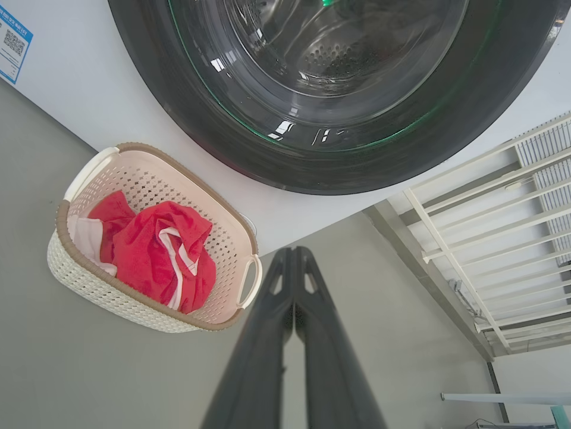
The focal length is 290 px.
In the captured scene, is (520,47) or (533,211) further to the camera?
(533,211)

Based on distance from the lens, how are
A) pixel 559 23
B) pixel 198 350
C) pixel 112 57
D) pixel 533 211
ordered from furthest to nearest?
1. pixel 533 211
2. pixel 198 350
3. pixel 112 57
4. pixel 559 23

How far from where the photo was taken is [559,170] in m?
1.30

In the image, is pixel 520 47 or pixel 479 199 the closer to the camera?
pixel 520 47

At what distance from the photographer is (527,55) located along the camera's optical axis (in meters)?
0.29

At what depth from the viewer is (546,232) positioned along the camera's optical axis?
5.170 ft

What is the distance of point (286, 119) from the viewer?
0.47 meters

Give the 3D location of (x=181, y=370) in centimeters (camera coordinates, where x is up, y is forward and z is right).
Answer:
(-29.5, 53.1, -19.6)

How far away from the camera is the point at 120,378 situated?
1.465ft

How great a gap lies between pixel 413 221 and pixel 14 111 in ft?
5.67

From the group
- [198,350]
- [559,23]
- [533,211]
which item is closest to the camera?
[559,23]

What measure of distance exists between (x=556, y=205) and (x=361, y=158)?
1.61 m

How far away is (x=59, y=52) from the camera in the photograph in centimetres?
42.7

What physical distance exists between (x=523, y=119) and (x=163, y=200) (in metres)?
0.57

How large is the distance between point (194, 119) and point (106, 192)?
0.20 meters

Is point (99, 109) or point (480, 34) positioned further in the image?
point (99, 109)

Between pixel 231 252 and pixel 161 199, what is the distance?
0.17 metres

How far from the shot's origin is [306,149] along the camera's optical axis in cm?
47.0

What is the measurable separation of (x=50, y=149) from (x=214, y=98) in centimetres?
33.6

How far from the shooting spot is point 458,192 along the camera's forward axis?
60.35 inches

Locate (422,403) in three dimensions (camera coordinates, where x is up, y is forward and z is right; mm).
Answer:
(-1014, 1460, 734)

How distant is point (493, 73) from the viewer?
1.064ft

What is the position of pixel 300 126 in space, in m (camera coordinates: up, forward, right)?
(0.139, 0.470, 0.024)
